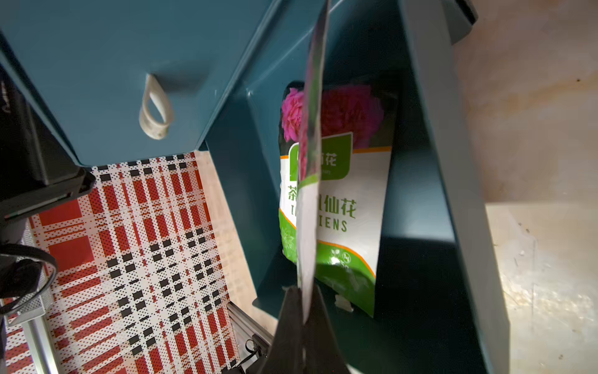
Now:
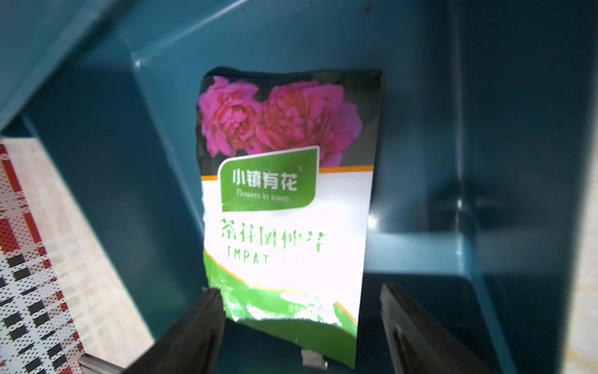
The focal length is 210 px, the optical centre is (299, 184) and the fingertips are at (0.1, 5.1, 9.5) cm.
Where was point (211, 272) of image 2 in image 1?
[282, 224]
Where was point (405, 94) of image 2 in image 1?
[416, 89]
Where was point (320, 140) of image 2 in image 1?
[354, 127]
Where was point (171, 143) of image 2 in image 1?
[265, 142]
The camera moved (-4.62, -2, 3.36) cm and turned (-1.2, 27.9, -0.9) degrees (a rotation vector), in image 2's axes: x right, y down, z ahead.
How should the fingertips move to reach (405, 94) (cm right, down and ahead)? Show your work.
Same point in image 1: (416, 89)
Lens distortion: small
Without the rotation = (416, 89) rotated by (1.2, -27.9, 0.9) degrees = (305, 97)
Parallax in x = 305 - 405 = -100 px
Pixels from centre = 305 - 299 = 6 px
Depth = (focal length · move right - pixels from centre · move ahead) / parallax = (210 · (-4.62) - 6 · 3.36) / (-100) = (-970.2 - 20.16) / (-100) = -990.36 / (-100) = 9.9 cm
Right of the camera ≈ 5.0 cm
Down from the camera ≈ -3.9 cm
From the fingertips = (right, down, depth) - fingertips = (5.0, -3.9, 9.9) - (0.1, 5.1, 9.5) = (4.9, -9.0, 0.4) cm
Between the fingers? no
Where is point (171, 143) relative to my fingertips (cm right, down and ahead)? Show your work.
Same point in image 1: (265, 142)
Lens distortion: small
Without the rotation = (265, 142) rotated by (1.2, -27.9, 0.9) degrees = (141, 125)
Parallax in x = 141 - 171 = -30 px
Pixels from centre = 141 - 299 = -158 px
Depth = (focal length · move right - pixels from centre · move ahead) / parallax = (210 · (-4.62) - (-158) · 3.36) / (-30) = (-970.2 - (-530.88)) / (-30) = -439.32 / (-30) = 14.6 cm
Right of the camera ≈ -8.9 cm
Down from the camera ≈ -2.6 cm
From the fingertips = (right, down, depth) - fingertips = (-8.9, -2.6, 14.6) - (0.1, 5.1, 9.5) = (-9.0, -7.7, 5.1) cm
Between the fingers? no
